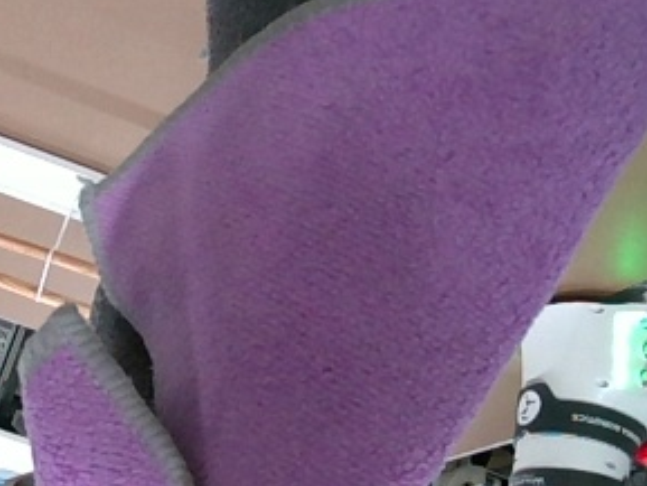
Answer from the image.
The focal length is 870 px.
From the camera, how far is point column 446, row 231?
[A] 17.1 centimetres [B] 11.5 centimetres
A
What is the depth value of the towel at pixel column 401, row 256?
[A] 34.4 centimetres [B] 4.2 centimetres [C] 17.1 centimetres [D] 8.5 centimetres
C
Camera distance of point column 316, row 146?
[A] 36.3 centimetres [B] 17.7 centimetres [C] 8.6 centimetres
B
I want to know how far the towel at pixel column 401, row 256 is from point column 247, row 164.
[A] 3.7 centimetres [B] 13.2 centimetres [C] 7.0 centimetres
A
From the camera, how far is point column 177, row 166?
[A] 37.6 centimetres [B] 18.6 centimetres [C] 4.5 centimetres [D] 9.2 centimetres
B
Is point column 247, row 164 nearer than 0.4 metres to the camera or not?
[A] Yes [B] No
A
